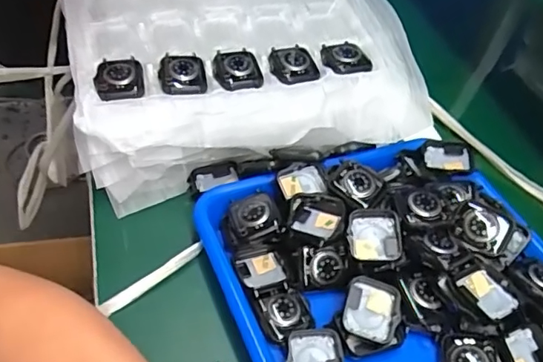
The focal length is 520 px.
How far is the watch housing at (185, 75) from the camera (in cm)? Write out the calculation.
Endpoints: (158, 75), (206, 75)
True span ≈ 4.1 cm
Span in pixels = 206 − 158 = 48 px
Depth = focal length × true span ÷ span in pixels = 520 × 4.1 ÷ 48 = 44.4 cm
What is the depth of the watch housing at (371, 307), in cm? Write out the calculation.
Endpoints: (381, 282), (364, 340)
True span ≈ 4.2 cm
Span in pixels = √((381 − 364)² + (340 − 282)²) = 60 px
Depth = focal length × true span ÷ span in pixels = 520 × 4.2 ÷ 60 = 36.4 cm
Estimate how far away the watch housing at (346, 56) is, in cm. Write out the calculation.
Endpoints: (322, 62), (367, 57)
True span ≈ 4.1 cm
Span in pixels = √((367 − 322)² + (62 − 57)²) = 45 px
Depth = focal length × true span ÷ span in pixels = 520 × 4.1 ÷ 45 = 47.4 cm
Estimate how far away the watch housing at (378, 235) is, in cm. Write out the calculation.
Endpoints: (347, 235), (401, 235)
True span ≈ 4.0 cm
Span in pixels = 401 − 347 = 54 px
Depth = focal length × true span ÷ span in pixels = 520 × 4.0 ÷ 54 = 38.5 cm
